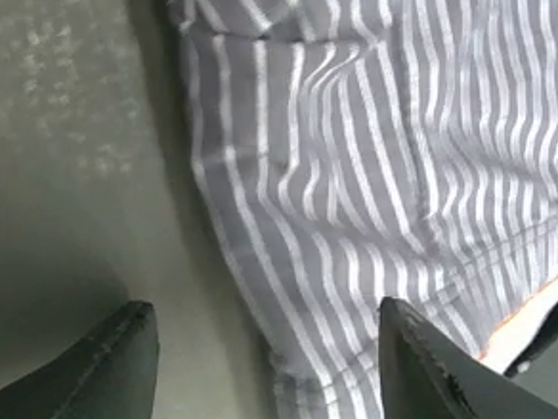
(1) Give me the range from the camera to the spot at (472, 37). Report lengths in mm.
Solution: about 184 mm
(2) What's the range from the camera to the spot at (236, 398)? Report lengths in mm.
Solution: about 174 mm
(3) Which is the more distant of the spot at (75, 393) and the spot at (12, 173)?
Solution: the spot at (12, 173)
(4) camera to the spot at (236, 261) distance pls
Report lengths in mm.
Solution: about 151 mm
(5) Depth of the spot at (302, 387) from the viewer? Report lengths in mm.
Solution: about 165 mm
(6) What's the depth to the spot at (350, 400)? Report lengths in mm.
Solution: about 169 mm
